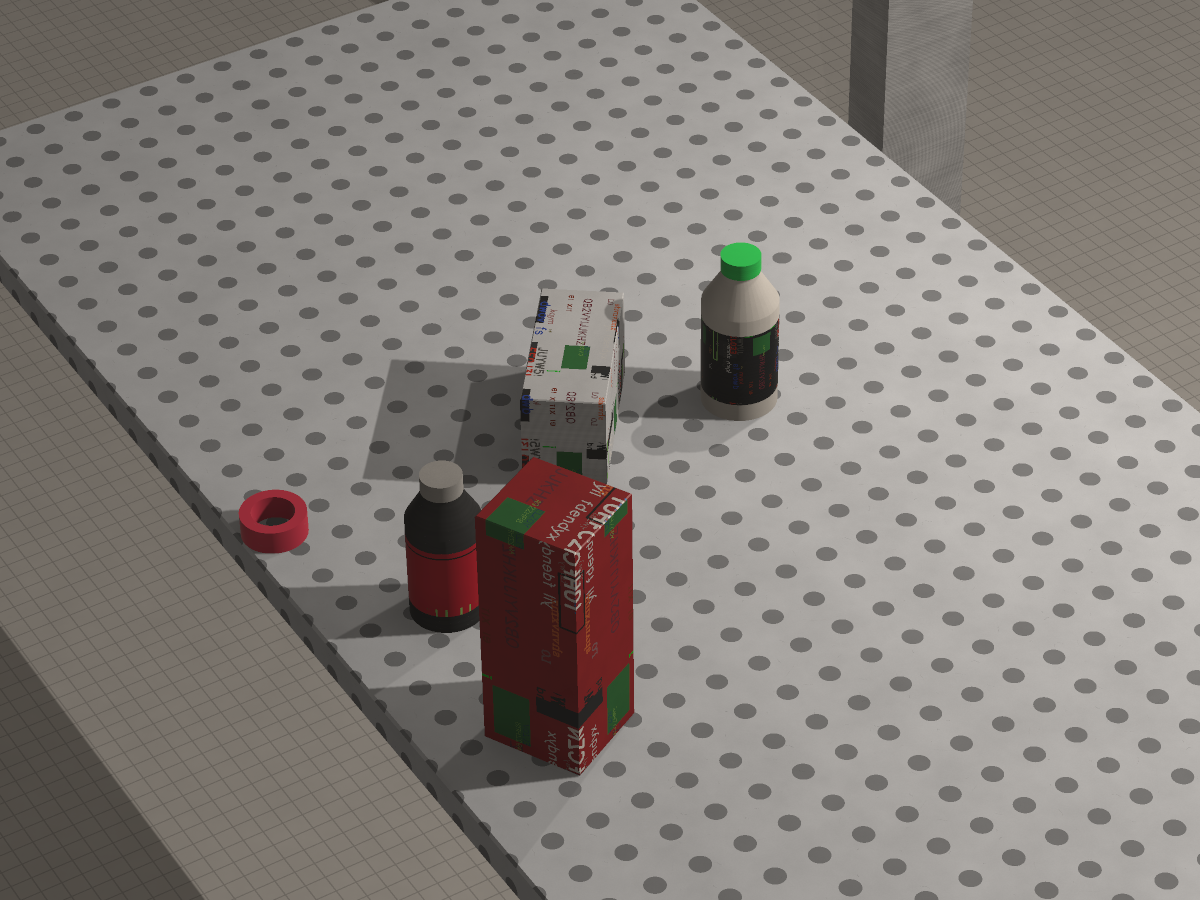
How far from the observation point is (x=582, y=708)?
2396 millimetres

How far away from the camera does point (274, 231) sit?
291.8 centimetres

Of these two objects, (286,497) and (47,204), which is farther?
(47,204)

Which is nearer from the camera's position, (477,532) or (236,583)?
(477,532)

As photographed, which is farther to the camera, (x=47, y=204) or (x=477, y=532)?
(x=47, y=204)

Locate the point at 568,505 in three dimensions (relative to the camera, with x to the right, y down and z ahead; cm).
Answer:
(-2.0, 3.6, 234.4)

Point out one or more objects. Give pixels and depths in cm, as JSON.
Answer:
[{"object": "bottle", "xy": [442, 551], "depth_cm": 249.5}]

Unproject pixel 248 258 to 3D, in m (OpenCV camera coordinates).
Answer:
(-0.279, -0.152, 2.890)

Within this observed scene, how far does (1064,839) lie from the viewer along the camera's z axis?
2378mm

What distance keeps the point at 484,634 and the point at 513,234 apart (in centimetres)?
59.0

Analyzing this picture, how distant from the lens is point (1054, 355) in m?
2.78

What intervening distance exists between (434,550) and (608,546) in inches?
7.45

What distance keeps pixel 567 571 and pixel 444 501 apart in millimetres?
189

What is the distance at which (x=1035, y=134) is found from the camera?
171.21 inches

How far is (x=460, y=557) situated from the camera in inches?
98.51

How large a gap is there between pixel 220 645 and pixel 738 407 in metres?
1.09

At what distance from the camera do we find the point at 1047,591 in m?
2.57

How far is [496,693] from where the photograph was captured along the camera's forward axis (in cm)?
242.7
